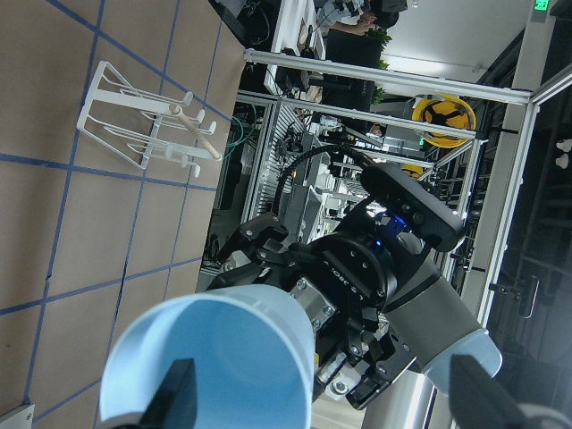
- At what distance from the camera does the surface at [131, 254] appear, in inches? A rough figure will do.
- about 39 in
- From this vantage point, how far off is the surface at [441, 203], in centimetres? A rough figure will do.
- about 30 cm
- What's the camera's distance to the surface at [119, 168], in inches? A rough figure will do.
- about 34 in
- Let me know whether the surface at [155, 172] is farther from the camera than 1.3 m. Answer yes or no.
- no
